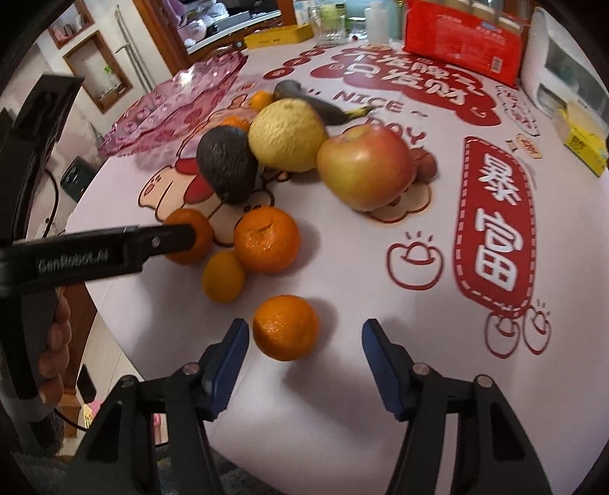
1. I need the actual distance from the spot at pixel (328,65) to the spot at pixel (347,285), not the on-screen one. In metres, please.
0.403 metres
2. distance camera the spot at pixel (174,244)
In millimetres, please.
129 millimetres
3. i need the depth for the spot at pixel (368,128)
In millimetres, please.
139 millimetres
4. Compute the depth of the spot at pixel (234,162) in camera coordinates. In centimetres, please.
16.8 centimetres
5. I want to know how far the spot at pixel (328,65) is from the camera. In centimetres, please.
31.0 centimetres
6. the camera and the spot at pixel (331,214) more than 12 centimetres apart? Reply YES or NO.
YES
